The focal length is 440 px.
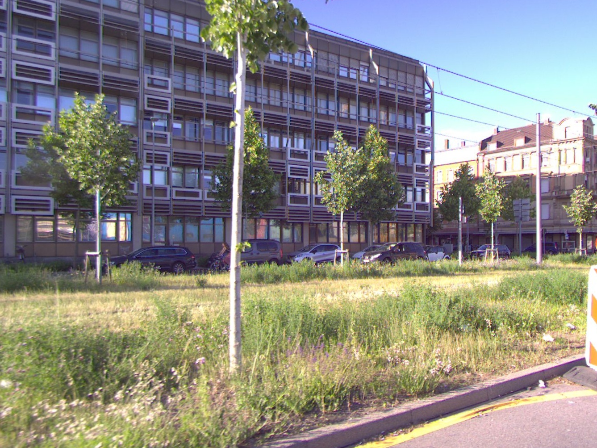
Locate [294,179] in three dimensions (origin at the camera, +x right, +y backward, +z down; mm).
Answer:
(-266, -43713, -4252)

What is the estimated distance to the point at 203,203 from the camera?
3760cm

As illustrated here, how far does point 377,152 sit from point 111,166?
22.6m

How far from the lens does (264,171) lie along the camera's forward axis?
28.9 metres

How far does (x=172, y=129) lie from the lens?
132ft

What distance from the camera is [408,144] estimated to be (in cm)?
4818

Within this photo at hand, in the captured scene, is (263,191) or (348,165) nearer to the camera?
(348,165)

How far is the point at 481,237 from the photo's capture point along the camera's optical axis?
7225 centimetres

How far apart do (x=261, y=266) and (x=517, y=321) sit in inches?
390

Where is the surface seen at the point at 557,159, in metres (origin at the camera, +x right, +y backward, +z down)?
(38.89, -63.39, -9.27)

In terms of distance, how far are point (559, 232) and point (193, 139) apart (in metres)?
54.8

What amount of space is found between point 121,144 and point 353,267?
9585 millimetres

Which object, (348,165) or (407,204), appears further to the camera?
(407,204)

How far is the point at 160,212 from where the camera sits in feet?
119

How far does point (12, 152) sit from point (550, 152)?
6611cm

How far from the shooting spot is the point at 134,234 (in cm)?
3279

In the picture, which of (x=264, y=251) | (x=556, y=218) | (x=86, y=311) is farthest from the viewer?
(x=556, y=218)

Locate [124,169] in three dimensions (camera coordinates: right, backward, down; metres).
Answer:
(-5.90, -15.52, -1.80)

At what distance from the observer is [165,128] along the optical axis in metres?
35.5

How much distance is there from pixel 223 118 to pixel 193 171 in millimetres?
34328

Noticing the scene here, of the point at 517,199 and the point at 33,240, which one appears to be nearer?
the point at 33,240

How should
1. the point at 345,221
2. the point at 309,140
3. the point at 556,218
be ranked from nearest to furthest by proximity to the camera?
1. the point at 309,140
2. the point at 345,221
3. the point at 556,218

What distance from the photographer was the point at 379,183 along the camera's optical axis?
34994 millimetres
